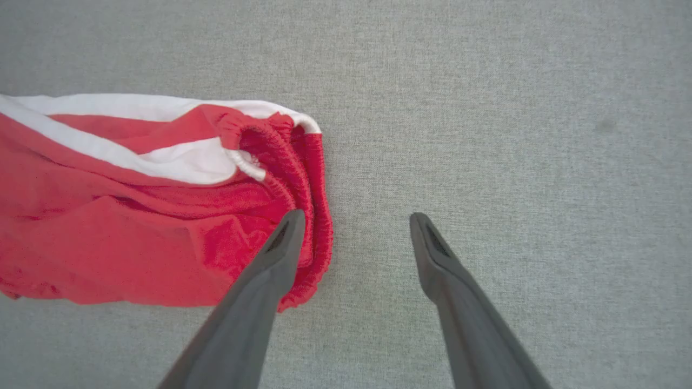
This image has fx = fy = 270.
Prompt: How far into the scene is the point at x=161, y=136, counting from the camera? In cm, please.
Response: approximately 15.2 cm

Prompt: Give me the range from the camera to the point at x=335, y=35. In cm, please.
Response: approximately 17.8 cm

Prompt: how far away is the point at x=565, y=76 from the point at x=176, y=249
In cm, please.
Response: approximately 25.9 cm

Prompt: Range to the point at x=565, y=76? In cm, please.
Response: approximately 16.0 cm

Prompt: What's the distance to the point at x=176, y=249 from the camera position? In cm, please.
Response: approximately 15.9 cm

